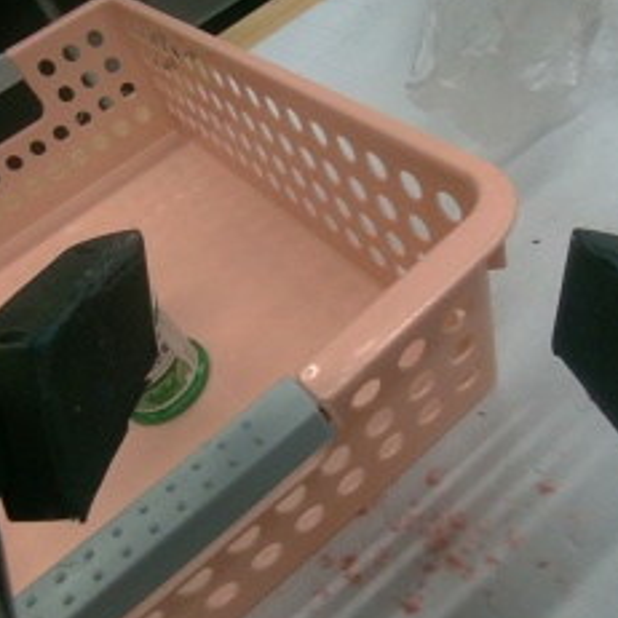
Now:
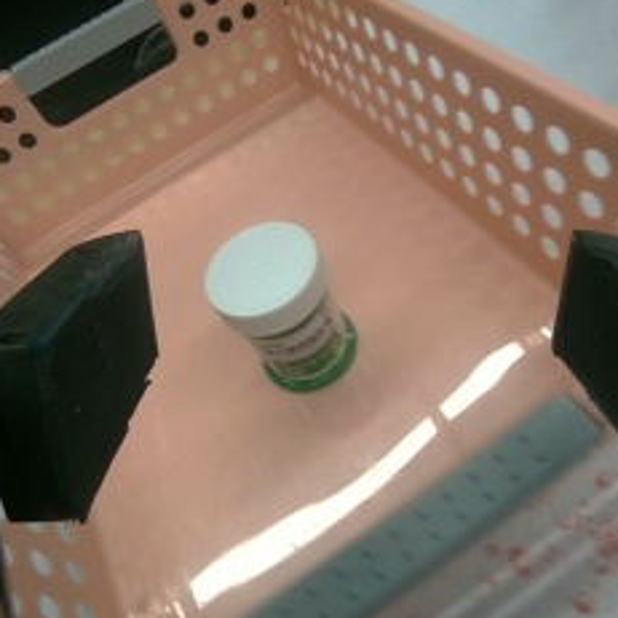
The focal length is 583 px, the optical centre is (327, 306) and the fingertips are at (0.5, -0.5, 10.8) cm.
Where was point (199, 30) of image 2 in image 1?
[63, 86]
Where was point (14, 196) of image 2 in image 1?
out of view
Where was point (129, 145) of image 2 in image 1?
[4, 202]
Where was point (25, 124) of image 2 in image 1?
out of view
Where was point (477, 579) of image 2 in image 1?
[311, 592]
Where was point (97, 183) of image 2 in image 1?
out of view
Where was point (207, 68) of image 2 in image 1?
[76, 121]
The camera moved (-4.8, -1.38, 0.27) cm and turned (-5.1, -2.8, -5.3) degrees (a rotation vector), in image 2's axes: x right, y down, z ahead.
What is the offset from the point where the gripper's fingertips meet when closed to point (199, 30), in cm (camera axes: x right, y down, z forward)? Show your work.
Same point in image 1: (63, 86)
Lens distortion: small
Corrected for the turn = (63, 86) rotated by (5.1, 2.8, 5.3) degrees = (111, 7)
Parallax in x = 111 - 199 = -88 px
Pixels from centre = 111 - 327 = -216 px
Depth = (focal length * move right - pixels from centre * move ahead) / parallax = (583 * (-4.8) - (-216) * 0.27) / (-88) = (-2798.4 - (-58.32)) / (-88) = -2740.08 / (-88) = 31.1 cm
Right of the camera = (x - centre x) * depth / focal length = (199 - 327) * 31.1 / 583 = -6.8 cm
Down from the camera = (y - centre y) * depth / focal length = (30 - 306) * 31.1 / 583 = -14.7 cm
From the fingertips = (right, down, depth) - fingertips = (-6.8, -14.7, 31.1) - (0.5, -0.5, 10.8) = (-7.3, -14.2, 20.3) cm
Would closing now pinch that exact spot? no
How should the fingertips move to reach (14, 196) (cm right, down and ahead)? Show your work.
Same point in image 1: out of view, so can't triangulate
Estimated depth ~ 30.8 cm
Right of the camera ~ -16.7 cm
Down from the camera ~ -5.8 cm
From the fingertips = (right, down, depth) - fingertips = (-16.7, -5.8, 30.8) - (0.5, -0.5, 10.8) = (-17.2, -5.3, 20.0) cm
Would closing now pinch that exact spot? no
